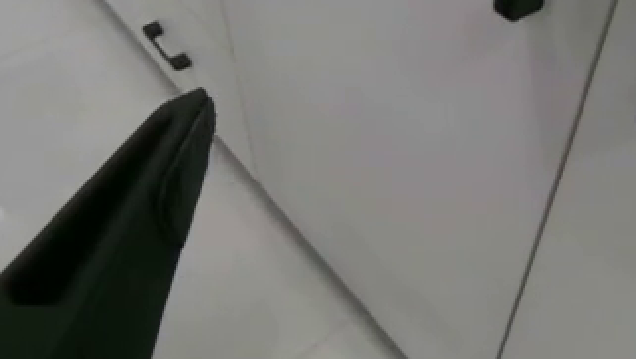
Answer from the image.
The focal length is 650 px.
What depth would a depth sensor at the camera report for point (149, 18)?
Roughly 95.8 cm.

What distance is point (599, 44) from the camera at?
That's 25.1 cm.

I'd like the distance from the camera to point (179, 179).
Close to 10.8 cm.

